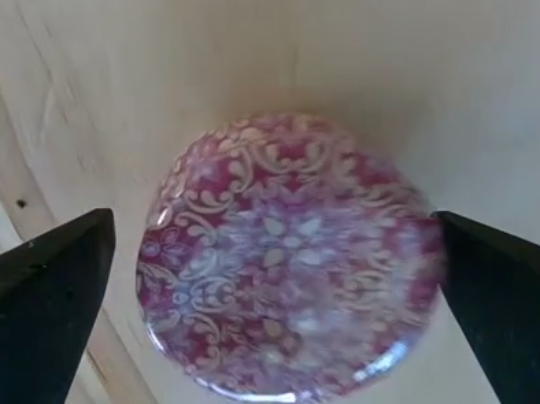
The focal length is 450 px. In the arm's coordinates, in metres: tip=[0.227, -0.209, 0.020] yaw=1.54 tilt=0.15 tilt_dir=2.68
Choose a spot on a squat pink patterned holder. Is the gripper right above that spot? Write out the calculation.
Squat pink patterned holder: pixel (291, 260)
Where the gripper would land: (273, 239)
Error right in the picture: about -0.001 m
Error up in the picture: about 0.006 m (measured parallel to the ground, though from here the point appears below the landing spot)
Picture right, in the arm's axes = (cos(yaw), sin(yaw)) = (cos(1.54), sin(1.54)) = (0.031, 1.000)
Picture up, in the arm's axes = (-sin(yaw), cos(yaw)) = (-1.000, 0.031)
Move = error right * picture right + error up * picture up = -0.001 * (0.031, 1.000) + 0.006 * (-1.000, 0.031) = (-0.006, -0.001) m
Goal = tip + move = (0.227, -0.209) + (-0.006, -0.001) = (0.221, -0.210) m
Distance to move = sqrt((-0.006)^2 + (-0.001)^2) = 0.006 m
Lined up (within 0.02 m)? 0.006 < 0.02, so yes
